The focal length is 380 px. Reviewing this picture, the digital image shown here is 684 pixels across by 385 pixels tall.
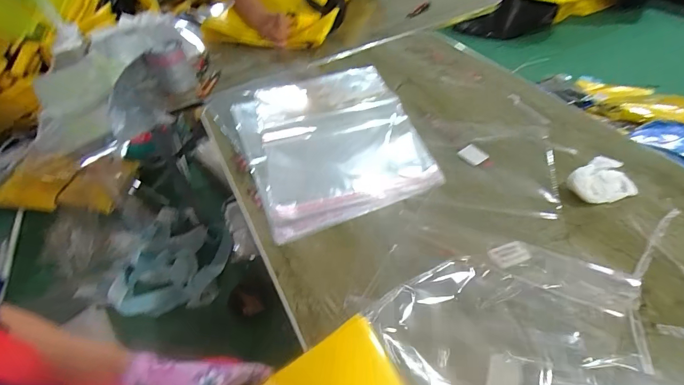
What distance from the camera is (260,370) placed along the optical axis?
40.7cm

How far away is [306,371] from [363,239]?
0.198 metres

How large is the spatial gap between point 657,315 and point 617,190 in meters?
0.187

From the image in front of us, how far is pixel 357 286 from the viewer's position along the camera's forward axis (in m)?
0.467

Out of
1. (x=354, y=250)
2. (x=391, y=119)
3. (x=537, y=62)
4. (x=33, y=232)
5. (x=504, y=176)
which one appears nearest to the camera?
(x=354, y=250)

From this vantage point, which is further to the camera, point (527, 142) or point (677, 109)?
point (677, 109)

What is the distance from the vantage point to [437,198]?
1.836 ft

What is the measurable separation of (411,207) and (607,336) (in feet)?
0.886

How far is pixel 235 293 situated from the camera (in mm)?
995

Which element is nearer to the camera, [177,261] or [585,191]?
[585,191]

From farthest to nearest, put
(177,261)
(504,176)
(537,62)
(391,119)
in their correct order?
(537,62) > (177,261) > (391,119) > (504,176)

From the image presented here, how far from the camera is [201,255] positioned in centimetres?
106.6

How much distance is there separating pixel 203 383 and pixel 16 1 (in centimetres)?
137.3

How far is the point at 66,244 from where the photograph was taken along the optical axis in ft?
3.793

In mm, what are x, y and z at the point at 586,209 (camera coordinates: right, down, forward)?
(344, 24, 527)

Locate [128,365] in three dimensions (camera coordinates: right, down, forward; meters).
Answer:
(-0.208, 0.168, 0.366)

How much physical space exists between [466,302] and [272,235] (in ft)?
0.901

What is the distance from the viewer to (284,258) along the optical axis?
0.511 metres

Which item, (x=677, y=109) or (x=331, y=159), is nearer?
(x=331, y=159)

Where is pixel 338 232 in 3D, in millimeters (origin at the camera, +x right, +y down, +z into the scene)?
(-5, 57, 536)

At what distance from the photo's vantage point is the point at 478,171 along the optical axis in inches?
23.62

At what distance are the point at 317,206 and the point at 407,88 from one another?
0.376m

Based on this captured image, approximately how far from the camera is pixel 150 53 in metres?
0.800
